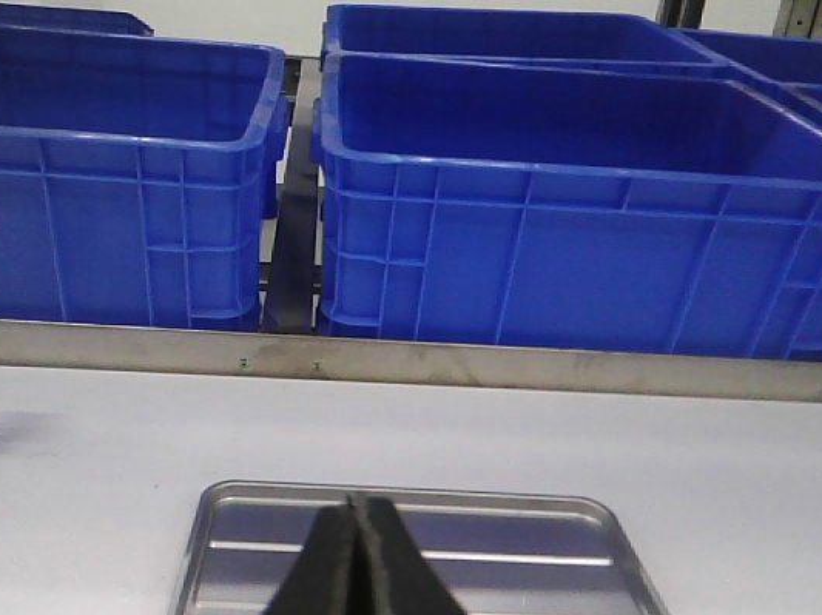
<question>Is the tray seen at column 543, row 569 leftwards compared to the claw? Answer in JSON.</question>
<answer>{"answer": false}</answer>
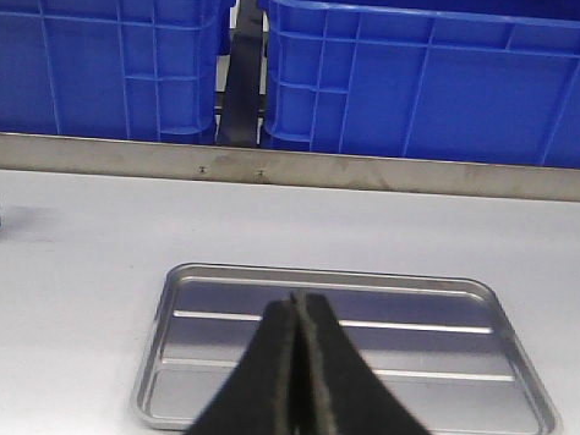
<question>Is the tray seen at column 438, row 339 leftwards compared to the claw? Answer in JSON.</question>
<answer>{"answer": false}</answer>
